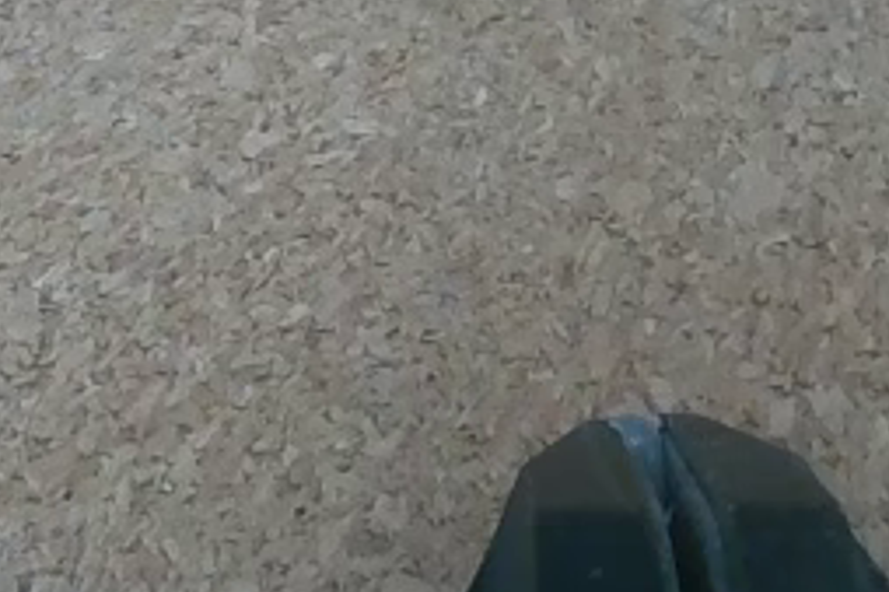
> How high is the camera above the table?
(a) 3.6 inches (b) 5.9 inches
a
